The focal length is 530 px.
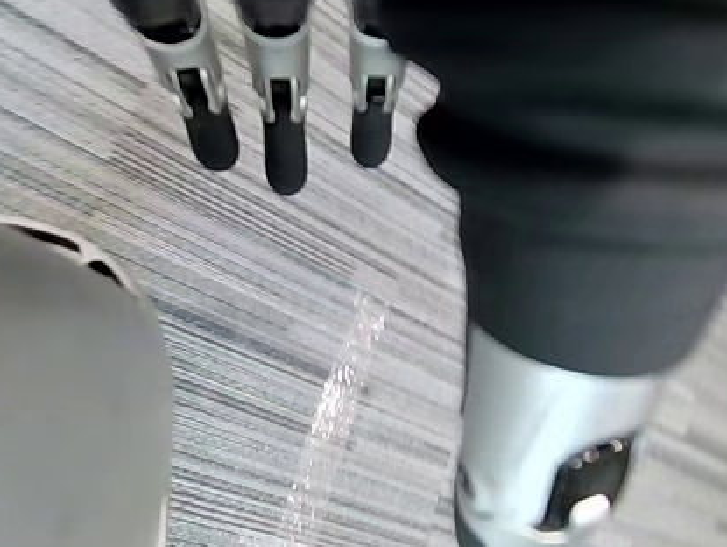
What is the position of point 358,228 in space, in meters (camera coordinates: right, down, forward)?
(-0.008, -0.059, 0.684)

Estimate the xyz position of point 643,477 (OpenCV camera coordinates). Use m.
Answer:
(0.495, 0.361, 0.970)

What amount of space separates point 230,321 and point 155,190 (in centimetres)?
16.3

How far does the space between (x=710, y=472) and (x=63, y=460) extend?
1.256m

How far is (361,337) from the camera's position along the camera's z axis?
26.74 inches

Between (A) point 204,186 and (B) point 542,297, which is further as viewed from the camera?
(A) point 204,186

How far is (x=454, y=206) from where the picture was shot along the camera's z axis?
0.774 metres

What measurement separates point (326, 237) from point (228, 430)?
253mm

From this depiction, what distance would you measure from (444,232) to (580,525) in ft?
2.258

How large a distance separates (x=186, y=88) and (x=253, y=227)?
0.452m

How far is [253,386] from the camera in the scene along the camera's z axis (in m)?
0.599

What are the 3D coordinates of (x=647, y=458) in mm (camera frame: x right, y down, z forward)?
(504, 329, 976)

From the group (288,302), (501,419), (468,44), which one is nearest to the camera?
(468,44)

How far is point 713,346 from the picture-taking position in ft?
3.663

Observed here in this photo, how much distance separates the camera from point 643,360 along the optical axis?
0.210 feet

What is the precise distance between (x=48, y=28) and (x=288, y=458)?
51.6cm

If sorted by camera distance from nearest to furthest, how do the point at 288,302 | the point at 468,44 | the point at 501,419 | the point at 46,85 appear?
the point at 468,44 → the point at 501,419 → the point at 46,85 → the point at 288,302

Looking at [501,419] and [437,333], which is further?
[437,333]

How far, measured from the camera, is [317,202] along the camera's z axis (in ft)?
2.149

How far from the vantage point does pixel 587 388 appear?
65 millimetres

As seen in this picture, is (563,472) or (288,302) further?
(288,302)

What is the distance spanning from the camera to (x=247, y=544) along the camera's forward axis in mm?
587

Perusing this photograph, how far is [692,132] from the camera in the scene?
4.8 centimetres
